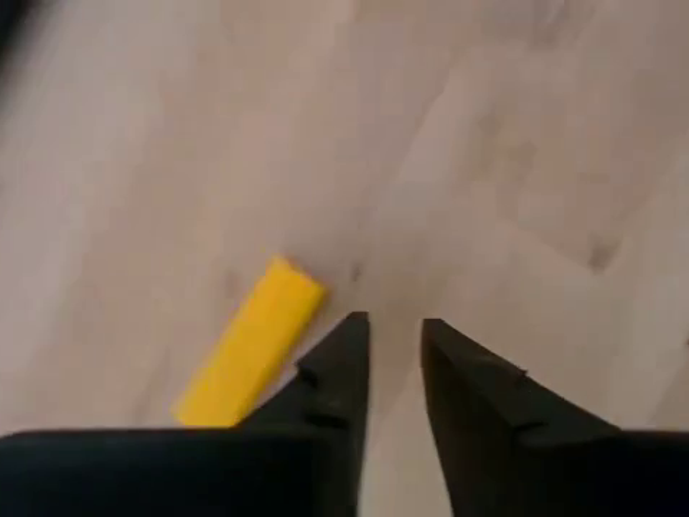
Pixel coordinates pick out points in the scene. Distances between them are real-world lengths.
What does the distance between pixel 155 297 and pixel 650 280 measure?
0.668ft

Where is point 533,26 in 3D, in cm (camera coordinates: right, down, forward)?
(7.6, -9.3, 18.4)

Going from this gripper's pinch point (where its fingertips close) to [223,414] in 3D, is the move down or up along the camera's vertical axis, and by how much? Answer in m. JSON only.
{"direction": "down", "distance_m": 0.041}

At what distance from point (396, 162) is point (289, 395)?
0.136 m

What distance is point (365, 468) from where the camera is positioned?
0.192 m

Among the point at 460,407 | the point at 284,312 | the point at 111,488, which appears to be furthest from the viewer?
the point at 284,312

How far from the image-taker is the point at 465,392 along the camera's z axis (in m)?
0.072

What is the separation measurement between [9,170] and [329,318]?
0.490ft

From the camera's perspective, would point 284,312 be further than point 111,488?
Yes

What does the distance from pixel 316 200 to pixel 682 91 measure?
15.3cm

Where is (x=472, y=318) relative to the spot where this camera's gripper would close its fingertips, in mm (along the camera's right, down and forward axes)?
(38, 4, 79)

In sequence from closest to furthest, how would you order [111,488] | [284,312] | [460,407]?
[111,488] → [460,407] → [284,312]

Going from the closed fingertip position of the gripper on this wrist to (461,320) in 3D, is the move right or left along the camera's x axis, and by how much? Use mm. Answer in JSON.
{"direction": "right", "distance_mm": 34}

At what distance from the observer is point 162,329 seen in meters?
0.197

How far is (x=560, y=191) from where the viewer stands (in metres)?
0.184

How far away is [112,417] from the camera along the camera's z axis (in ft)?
0.656

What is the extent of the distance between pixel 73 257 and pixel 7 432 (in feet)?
0.269

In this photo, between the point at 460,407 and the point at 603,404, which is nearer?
the point at 460,407

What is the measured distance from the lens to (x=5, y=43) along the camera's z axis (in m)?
0.192

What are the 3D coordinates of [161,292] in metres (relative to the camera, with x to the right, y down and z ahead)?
(-0.076, 0.014, 0.197)

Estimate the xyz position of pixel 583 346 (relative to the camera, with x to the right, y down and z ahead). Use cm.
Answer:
(9.7, 3.6, 18.5)

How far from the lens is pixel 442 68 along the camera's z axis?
18.6 cm

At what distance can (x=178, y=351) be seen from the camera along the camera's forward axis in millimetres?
197

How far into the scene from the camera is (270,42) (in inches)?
7.53

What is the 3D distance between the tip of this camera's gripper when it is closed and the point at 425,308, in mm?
82

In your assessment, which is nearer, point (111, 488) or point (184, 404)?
point (111, 488)

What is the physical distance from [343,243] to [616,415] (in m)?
0.132
